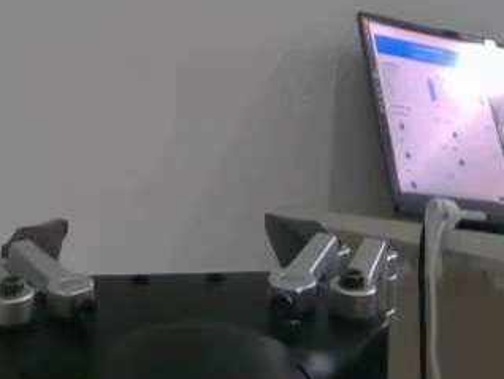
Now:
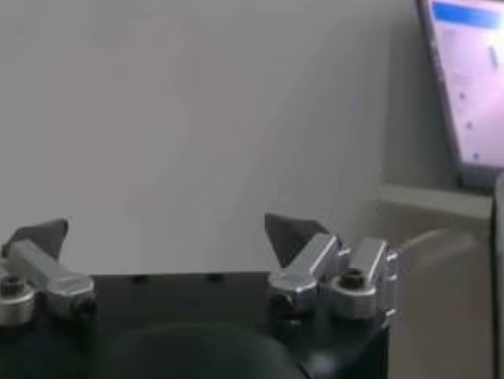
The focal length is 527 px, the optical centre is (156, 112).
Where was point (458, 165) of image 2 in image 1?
[397, 193]
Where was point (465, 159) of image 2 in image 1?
[403, 187]
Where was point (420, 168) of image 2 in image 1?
[365, 197]
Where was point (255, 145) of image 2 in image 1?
[203, 170]
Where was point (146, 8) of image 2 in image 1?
[97, 32]
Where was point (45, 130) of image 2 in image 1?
out of view
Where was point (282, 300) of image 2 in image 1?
on the gripper
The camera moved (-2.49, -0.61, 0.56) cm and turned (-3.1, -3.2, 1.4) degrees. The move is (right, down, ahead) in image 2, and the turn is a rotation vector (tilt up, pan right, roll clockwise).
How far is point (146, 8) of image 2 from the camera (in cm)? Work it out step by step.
Match in image 1: (97, 32)
Lens distortion: small
With the camera's turn undone = (97, 32) rotated by (3.1, 3.2, -1.4) degrees = (124, 4)
Parallax in x = 124 - 146 = -22 px
Pixels from centre = 124 - 156 = -32 px
Depth = (focal length · move right - pixels from centre · move ahead) / parallax = (527 · (-2.49) - (-32) · 0.56) / (-22) = (-1312.23 - (-17.92)) / (-22) = -1294.31 / (-22) = 58.8 cm
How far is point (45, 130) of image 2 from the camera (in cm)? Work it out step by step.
Match in image 1: out of view, so can't triangulate
Depth ≈ 55.3 cm
